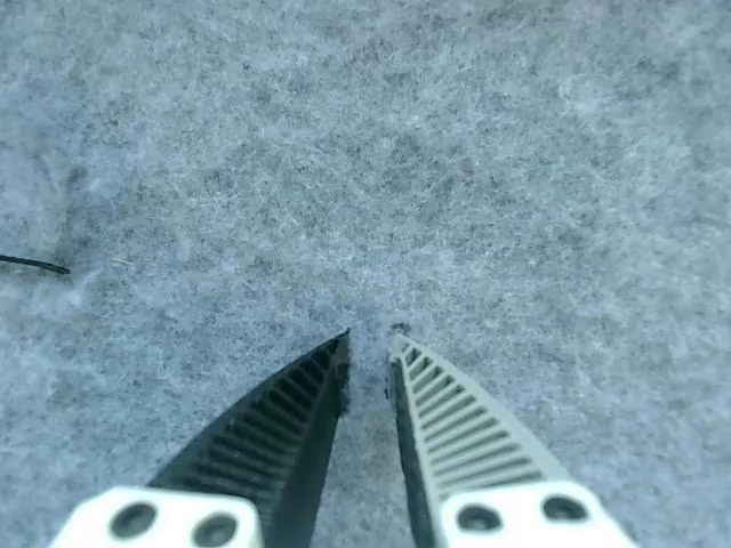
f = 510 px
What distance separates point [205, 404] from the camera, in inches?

5.4 inches

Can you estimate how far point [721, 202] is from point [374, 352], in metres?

0.093 metres

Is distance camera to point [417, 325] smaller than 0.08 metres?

no

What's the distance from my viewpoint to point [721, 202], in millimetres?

126 millimetres

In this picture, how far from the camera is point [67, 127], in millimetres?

147 millimetres

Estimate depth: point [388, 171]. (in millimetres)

135 millimetres

